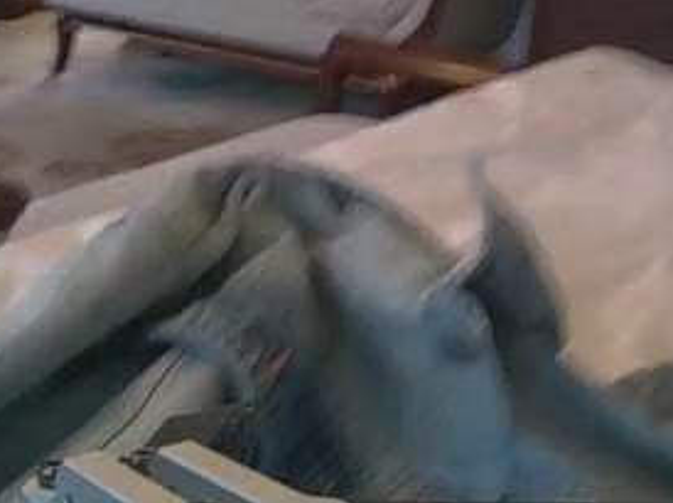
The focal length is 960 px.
**Question:** Compute the depth of the spot at pixel column 261, row 239 in camera coordinates. In centimetres, please. Answer in JSON.
**Answer:** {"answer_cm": 47.7}

**Question:** How far from the camera would you say the spot at pixel column 661, row 38 is (centimetres)? Answer in JSON.
**Answer:** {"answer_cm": 295.8}

**Question:** Verify: the spot at pixel column 168, row 226 has smaller depth from the camera than the spot at pixel column 114, row 74. Answer in JSON.
**Answer:** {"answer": true}

**Question:** Tell me the distance from the viewpoint to the spot at pixel column 571, row 239. In centimetres, please. Answer in JSON.
**Answer:** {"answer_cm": 75.5}

**Question:** In this picture, how far from the camera is the spot at pixel column 521, row 119 (centimetres)? Answer in JSON.
**Answer:** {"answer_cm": 114.2}

**Question:** What is the direct line distance between the spot at pixel column 114, row 74 and the spot at pixel column 261, row 239 (centimetres)? Answer in JSON.
**Answer:** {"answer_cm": 374.6}

**Question:** From this vantage point, how far off is the spot at pixel column 595, row 11 (centimetres)? Answer in JSON.
**Answer:** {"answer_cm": 304.5}

